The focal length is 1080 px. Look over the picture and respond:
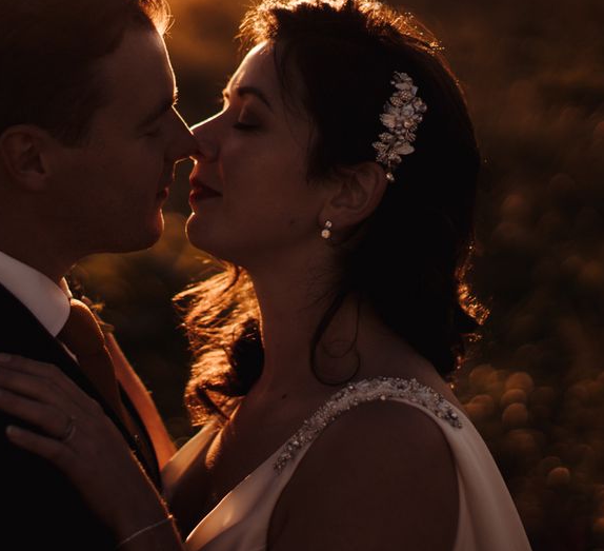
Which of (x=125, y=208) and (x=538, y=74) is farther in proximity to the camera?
(x=538, y=74)

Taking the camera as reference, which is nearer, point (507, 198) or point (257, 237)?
point (257, 237)

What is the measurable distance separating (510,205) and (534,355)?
3.60ft

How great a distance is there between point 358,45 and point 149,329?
2.34 metres

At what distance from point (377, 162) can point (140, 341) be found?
2.29m

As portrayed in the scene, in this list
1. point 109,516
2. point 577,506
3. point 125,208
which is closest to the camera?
point 109,516

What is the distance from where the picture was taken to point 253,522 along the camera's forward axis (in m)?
2.69

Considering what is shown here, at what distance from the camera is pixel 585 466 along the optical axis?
15.8 feet

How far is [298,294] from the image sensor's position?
312cm

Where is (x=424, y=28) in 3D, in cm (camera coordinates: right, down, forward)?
(38, -76, 332)

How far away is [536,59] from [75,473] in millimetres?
5621

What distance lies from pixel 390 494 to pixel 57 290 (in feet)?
3.28

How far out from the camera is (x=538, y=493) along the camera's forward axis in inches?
187

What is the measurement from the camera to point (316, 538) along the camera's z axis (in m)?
2.47

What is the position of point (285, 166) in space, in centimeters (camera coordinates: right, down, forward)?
(-5, -31, 306)

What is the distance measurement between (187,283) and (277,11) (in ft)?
7.57

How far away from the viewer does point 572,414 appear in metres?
5.06

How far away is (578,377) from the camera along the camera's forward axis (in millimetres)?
5272

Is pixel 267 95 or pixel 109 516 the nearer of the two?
pixel 109 516

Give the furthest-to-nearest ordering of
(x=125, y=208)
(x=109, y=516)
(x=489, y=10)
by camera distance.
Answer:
(x=489, y=10)
(x=125, y=208)
(x=109, y=516)

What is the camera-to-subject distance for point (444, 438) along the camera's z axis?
8.69 feet

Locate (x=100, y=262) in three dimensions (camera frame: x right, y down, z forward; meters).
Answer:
(-0.94, -0.06, 5.10)

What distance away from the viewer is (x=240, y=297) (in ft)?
12.5
